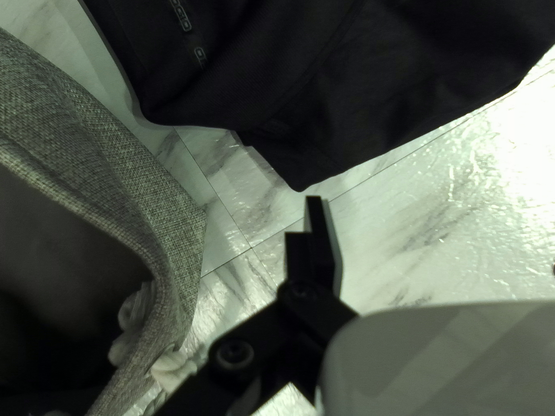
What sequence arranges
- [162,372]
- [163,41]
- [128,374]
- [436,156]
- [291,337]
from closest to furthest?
1. [291,337]
2. [128,374]
3. [162,372]
4. [163,41]
5. [436,156]

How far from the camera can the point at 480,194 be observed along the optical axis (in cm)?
26.9

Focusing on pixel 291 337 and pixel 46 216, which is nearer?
pixel 291 337

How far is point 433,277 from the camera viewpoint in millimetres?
279

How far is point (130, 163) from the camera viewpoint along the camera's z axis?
248 mm

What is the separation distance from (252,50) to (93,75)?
0.12 m

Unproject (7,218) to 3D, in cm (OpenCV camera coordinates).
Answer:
(-18.7, 0.8, 28.3)

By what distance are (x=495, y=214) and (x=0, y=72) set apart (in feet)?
0.95

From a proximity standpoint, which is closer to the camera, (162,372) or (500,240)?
(162,372)

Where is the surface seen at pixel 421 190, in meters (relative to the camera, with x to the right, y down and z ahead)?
(0.093, -0.011, 0.270)

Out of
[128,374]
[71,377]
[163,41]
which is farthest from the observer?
[71,377]

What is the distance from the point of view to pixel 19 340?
11.64 inches

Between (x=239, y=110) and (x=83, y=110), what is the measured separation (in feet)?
0.29

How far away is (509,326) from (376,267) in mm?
210

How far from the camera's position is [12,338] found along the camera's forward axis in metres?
0.29

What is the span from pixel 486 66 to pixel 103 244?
25.8 cm

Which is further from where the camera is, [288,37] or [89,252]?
[89,252]

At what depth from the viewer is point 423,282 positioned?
28.0cm

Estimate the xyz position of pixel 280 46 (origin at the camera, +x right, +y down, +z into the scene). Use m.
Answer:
(0.002, -0.082, 0.213)

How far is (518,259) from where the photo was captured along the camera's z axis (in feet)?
0.90

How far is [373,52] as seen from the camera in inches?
8.87

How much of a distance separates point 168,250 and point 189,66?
0.11 meters

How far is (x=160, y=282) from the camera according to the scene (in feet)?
0.57
